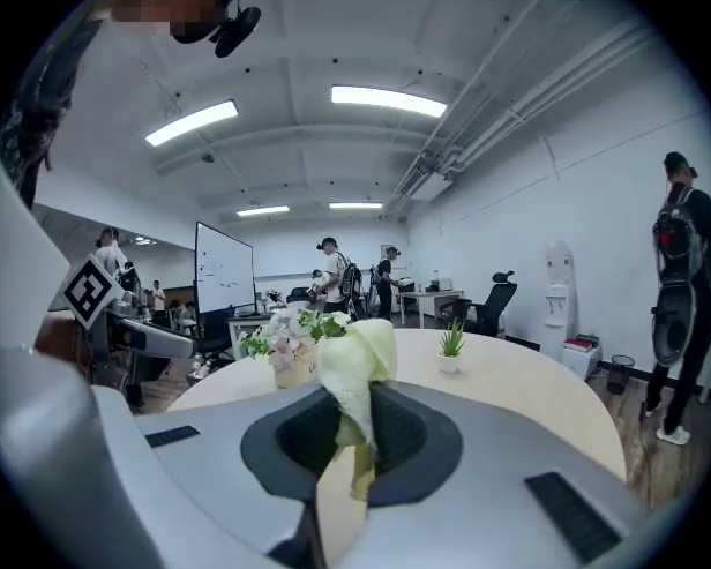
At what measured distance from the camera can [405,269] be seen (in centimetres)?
551.6

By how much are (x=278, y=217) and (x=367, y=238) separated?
2.815 meters

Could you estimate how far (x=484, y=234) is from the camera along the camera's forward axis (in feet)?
8.473

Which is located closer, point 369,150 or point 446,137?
point 446,137

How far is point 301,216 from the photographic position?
16.405 feet

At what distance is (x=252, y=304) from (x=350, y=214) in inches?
154.33

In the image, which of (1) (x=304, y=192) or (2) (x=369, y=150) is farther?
(1) (x=304, y=192)

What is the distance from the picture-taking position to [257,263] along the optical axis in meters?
4.766

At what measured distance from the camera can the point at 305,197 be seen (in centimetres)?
434.7

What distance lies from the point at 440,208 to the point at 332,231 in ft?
10.076

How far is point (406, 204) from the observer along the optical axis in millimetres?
4908

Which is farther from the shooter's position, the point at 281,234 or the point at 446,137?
the point at 281,234

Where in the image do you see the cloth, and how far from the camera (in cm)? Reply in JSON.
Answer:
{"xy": [354, 380], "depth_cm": 8.9}

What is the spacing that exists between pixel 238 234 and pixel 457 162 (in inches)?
229.53

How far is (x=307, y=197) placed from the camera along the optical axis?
4.366 metres

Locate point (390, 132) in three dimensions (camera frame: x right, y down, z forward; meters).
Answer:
(0.605, -2.646, 2.462)

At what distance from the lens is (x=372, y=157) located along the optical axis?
3147 millimetres

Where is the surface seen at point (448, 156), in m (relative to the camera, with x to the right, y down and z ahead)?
(1.623, -2.266, 2.479)
